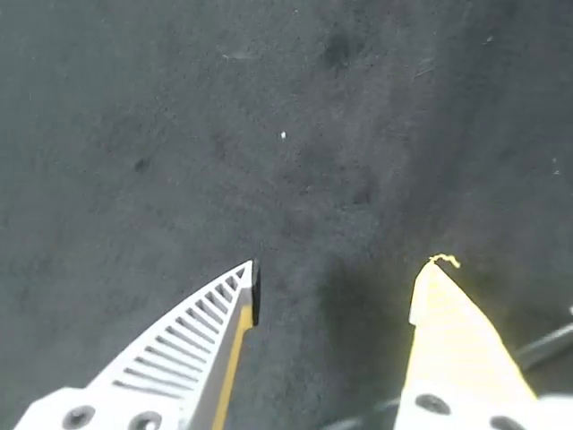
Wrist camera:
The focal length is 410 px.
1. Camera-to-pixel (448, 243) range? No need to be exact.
0.14 m
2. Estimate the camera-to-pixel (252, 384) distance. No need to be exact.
0.15 m
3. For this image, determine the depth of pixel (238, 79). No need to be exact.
0.18 m
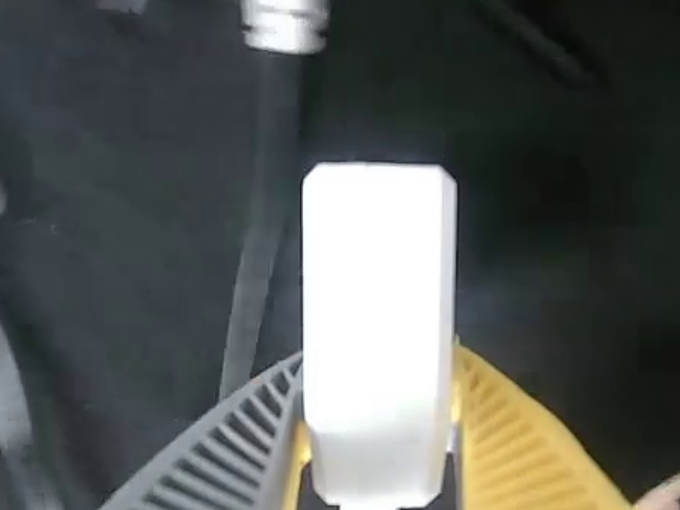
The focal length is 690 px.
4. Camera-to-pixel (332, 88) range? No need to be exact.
0.14 m
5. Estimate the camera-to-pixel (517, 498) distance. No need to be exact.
0.09 m
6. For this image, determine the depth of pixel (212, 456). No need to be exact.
0.10 m
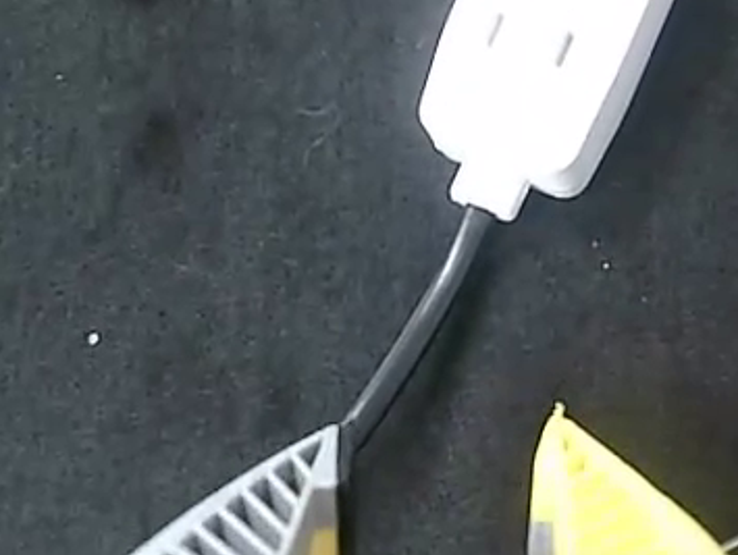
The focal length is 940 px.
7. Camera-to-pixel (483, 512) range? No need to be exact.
0.15 m
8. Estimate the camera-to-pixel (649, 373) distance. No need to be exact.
0.15 m
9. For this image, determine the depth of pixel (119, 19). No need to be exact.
0.20 m
